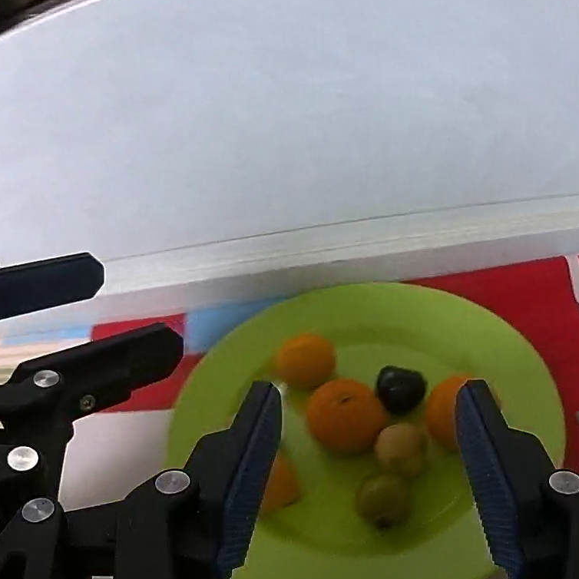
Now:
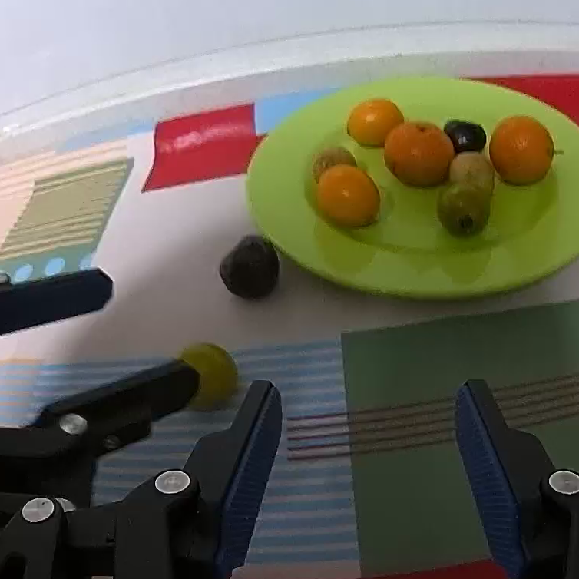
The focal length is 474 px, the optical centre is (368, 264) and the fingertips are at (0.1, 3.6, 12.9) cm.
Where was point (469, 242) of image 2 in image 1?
[392, 536]
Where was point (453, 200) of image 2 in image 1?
[371, 499]
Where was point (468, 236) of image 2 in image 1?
[392, 526]
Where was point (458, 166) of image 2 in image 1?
[383, 446]
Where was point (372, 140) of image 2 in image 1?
[302, 384]
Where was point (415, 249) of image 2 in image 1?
[333, 544]
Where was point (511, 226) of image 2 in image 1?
[443, 506]
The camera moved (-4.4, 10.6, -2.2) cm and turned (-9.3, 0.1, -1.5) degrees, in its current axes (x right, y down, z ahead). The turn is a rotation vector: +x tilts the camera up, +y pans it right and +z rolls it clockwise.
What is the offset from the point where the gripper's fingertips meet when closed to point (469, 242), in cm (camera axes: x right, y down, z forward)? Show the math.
In image 1: (392, 536)
Lens distortion: too large to triangulate
Estimated depth ≈ 23.9 cm
Right of the camera = (x - centre x) * depth / focal length = (469 - 368) * 23.9 / 474 = 5.1 cm
Down from the camera = (y - centre y) * depth / focal length = (242 - 264) * 23.9 / 474 = -1.1 cm
Offset = (right, down, depth) - fingertips = (5.1, -1.1, 23.9) - (0.1, 3.6, 12.9) = (5.0, -4.7, 11.0) cm
Between the fingers? no
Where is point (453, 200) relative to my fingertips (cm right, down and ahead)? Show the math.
In image 1: (371, 499)
Lens distortion: too large to triangulate
Estimated depth ≈ 23.3 cm
Right of the camera = (x - centre x) * depth / focal length = (453 - 368) * 23.3 / 474 = 4.2 cm
Down from the camera = (y - centre y) * depth / focal length = (200 - 264) * 23.3 / 474 = -3.1 cm
Offset = (right, down, depth) - fingertips = (4.2, -3.1, 23.3) - (0.1, 3.6, 12.9) = (4.1, -6.7, 10.4) cm
Between the fingers? no
